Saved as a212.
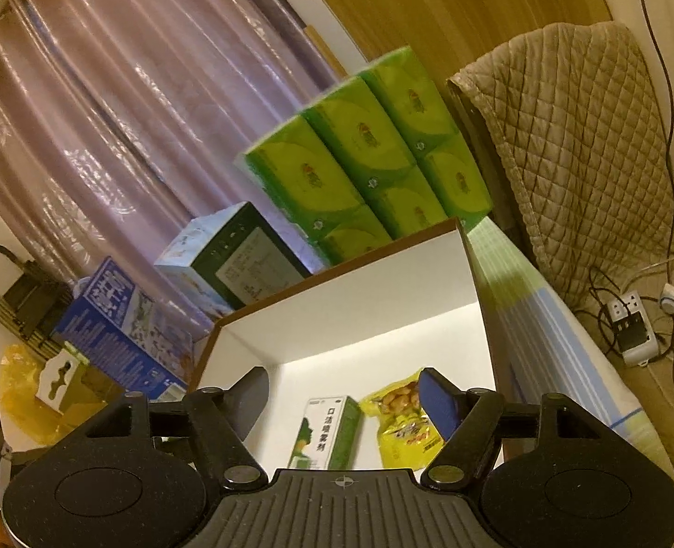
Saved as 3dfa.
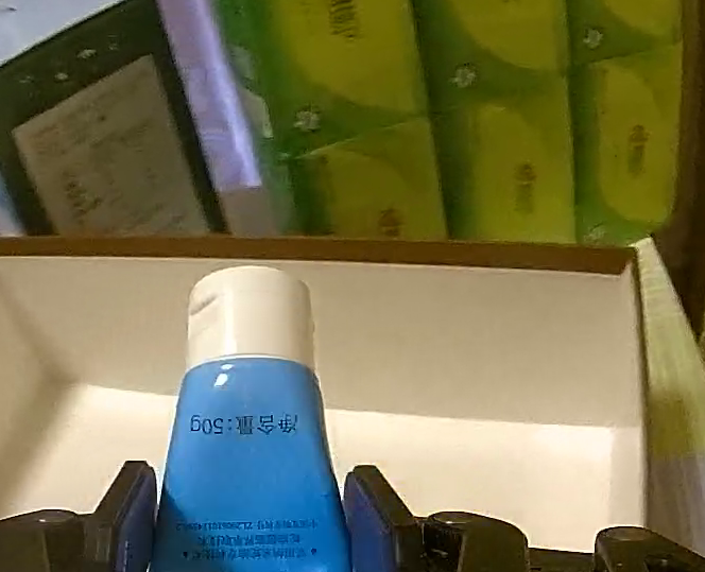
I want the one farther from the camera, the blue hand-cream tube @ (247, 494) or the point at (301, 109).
the point at (301, 109)

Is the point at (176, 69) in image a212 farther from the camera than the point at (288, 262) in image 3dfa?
yes

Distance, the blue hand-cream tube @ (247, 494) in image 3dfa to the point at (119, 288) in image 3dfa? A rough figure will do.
around 286 millimetres

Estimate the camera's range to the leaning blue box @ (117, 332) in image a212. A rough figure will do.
around 486 millimetres

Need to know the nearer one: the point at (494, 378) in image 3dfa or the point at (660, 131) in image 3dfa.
the point at (494, 378) in image 3dfa

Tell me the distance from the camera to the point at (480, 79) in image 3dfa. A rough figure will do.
around 386 millimetres

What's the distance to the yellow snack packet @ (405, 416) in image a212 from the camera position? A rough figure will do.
around 304 millimetres

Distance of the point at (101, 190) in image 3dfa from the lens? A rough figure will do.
around 434 millimetres

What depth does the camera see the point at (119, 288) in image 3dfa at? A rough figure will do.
around 395 millimetres

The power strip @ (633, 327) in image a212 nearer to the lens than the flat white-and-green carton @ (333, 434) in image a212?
no

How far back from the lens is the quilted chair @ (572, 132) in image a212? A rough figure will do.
around 429 millimetres

